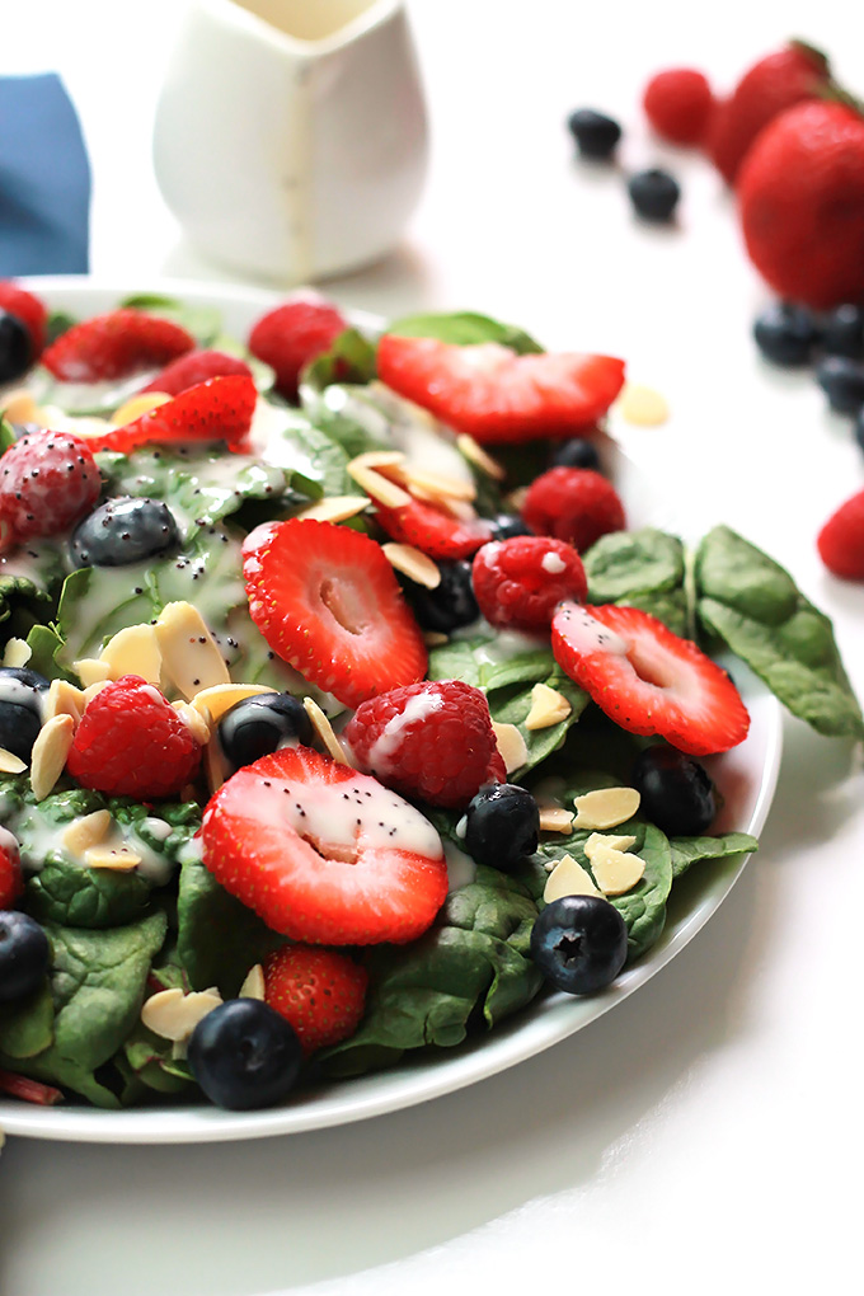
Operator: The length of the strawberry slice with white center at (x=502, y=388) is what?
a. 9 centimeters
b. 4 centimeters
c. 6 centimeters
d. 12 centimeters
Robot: b.
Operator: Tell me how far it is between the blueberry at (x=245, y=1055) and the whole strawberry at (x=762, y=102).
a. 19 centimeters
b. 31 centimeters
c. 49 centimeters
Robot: b.
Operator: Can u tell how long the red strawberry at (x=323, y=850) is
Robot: 3 centimeters
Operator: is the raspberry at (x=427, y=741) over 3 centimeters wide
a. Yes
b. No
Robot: b.
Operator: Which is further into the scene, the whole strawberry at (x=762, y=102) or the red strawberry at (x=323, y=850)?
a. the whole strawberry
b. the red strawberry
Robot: a.
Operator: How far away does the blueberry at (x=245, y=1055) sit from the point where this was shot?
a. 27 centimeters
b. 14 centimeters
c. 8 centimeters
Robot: a.
